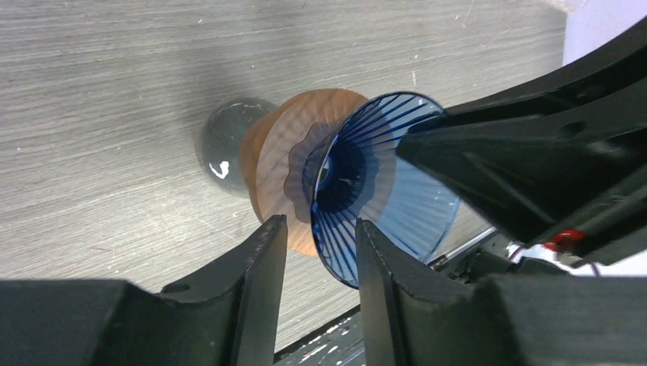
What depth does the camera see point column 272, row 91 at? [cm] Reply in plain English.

Seen from the camera, point column 272, row 91 lies at a depth of 32.2 cm.

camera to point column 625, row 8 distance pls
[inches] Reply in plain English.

Point column 625, row 8 lies at roughly 21.1 in from the camera.

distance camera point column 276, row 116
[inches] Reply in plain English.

The camera sees point column 276, row 116 at a depth of 7.1 in.

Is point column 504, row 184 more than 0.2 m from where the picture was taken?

No

